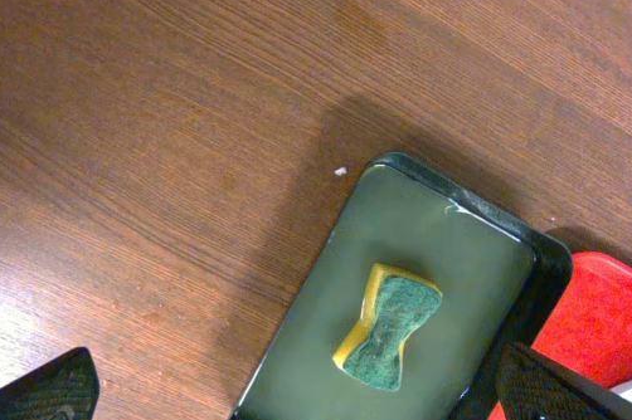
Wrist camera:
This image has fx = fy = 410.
In this image, the sponge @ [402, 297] sits on the gripper's right.
For the fingers to line up with the red tray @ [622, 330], the hand should shift 29.4 centimeters right.
Depth-wise, along the approach, the red tray lies in front of the fingers by 21.9 centimeters.
